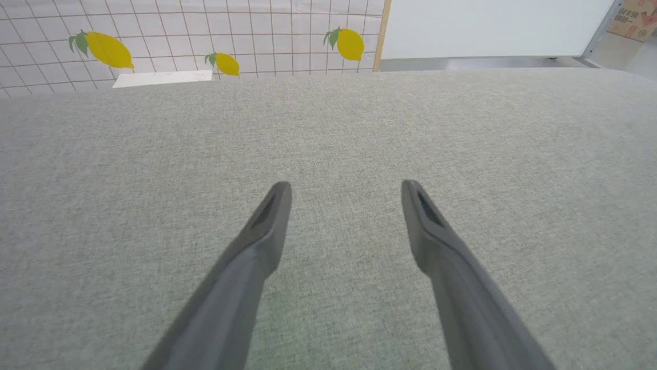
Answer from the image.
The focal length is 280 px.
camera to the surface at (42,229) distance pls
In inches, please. ~5.5in
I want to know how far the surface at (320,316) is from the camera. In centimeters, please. ~12.2cm
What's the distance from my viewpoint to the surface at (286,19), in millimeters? ~673mm
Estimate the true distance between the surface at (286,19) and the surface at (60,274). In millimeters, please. ~713mm
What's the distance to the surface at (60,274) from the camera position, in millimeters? ~126mm
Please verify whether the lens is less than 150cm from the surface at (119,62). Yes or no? yes
